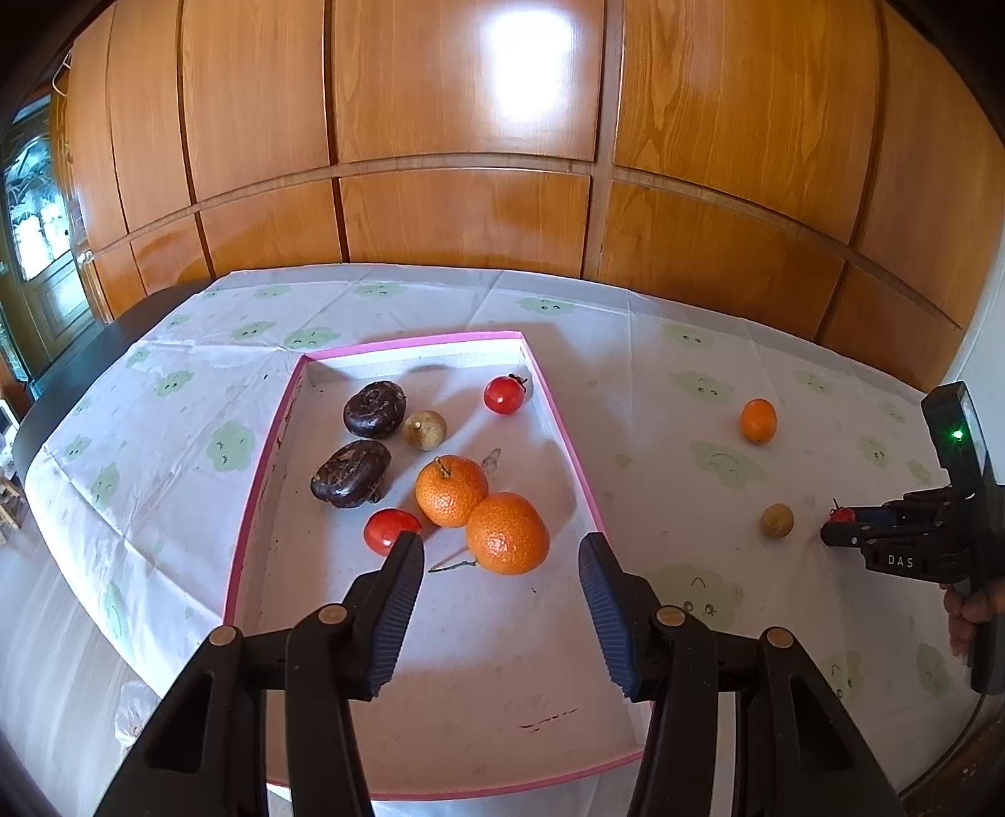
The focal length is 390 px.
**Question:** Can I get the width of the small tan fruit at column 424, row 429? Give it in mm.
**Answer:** It's about 28 millimetres across.

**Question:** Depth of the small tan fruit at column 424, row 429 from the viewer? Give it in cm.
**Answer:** 23.8 centimetres, roughly.

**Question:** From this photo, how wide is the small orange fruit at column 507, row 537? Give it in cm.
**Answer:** About 3.6 centimetres.

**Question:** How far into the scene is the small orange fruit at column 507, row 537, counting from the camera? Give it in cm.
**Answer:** Roughly 17.1 centimetres.

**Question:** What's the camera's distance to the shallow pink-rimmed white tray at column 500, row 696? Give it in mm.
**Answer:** Looks like 148 millimetres.

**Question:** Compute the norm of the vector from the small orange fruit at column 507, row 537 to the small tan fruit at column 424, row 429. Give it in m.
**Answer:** Roughly 0.098 metres in a straight line.

